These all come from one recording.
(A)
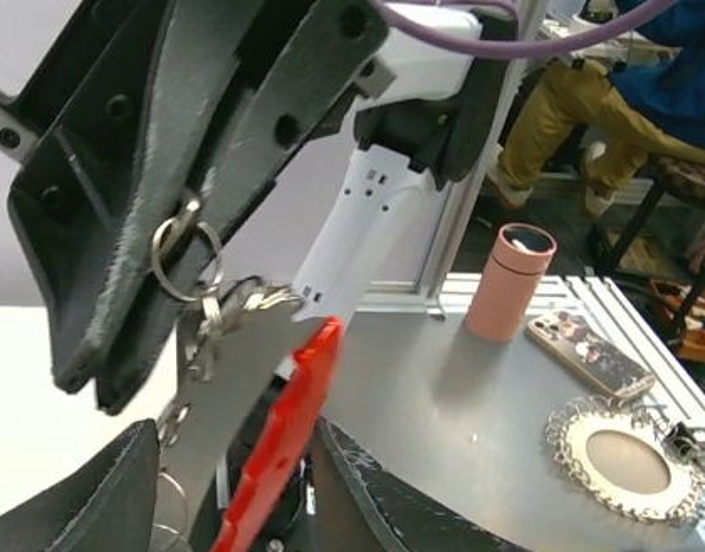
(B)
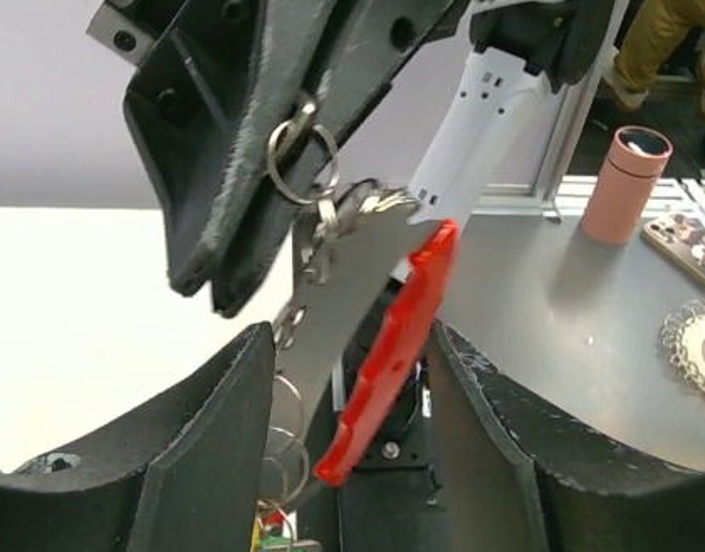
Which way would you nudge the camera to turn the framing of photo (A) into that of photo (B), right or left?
left
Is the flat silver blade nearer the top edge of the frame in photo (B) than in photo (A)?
yes
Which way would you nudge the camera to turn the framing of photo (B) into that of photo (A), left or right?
right
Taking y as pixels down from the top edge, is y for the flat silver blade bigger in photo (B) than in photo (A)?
no
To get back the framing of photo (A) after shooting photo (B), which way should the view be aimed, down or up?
up
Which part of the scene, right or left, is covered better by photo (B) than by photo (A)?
left
